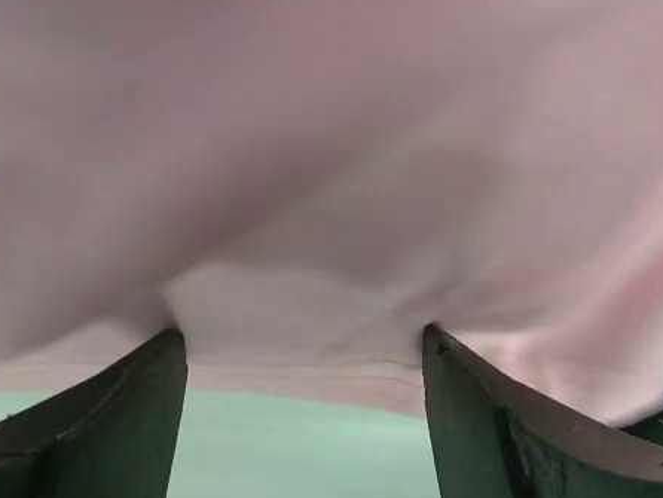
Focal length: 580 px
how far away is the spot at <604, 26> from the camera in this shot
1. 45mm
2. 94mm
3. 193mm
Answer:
2
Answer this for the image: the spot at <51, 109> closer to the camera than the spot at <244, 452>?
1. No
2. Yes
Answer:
2
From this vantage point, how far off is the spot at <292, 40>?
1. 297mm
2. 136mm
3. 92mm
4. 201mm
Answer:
3
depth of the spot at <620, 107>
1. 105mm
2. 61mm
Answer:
1
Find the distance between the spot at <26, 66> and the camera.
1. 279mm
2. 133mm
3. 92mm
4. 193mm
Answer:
3
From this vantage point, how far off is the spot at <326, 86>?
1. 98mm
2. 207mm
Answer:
1
